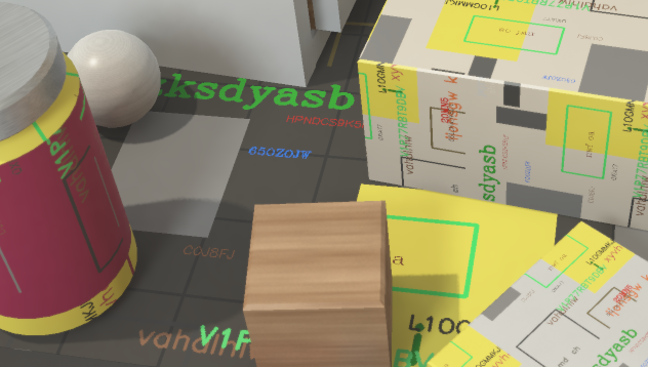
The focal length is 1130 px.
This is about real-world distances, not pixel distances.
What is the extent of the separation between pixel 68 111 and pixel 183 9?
0.462 ft

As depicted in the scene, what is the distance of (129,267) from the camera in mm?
436

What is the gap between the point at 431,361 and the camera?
0.375 metres

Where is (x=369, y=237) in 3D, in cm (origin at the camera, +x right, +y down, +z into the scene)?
(1.6, 1.8, 38.8)

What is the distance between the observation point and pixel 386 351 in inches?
15.25

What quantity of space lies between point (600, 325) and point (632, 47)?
10.4cm

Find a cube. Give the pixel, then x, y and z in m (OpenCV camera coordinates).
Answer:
[320,292], at (-0.001, 0.036, 0.374)

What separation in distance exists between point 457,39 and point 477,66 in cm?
1.7

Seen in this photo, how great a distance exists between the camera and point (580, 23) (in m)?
0.424

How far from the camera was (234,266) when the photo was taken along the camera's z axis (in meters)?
0.446

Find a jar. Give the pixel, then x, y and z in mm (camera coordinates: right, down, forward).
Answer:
(8, 165), at (-101, -6, 362)

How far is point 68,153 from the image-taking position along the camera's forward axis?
14.85 inches

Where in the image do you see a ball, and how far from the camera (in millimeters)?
(116, 76), 477 millimeters

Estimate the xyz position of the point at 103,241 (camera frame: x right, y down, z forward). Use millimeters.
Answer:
(-81, 21, 412)

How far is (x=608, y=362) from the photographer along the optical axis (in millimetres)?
368

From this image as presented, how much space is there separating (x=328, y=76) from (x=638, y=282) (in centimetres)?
18.6

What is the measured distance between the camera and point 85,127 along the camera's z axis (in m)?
0.386
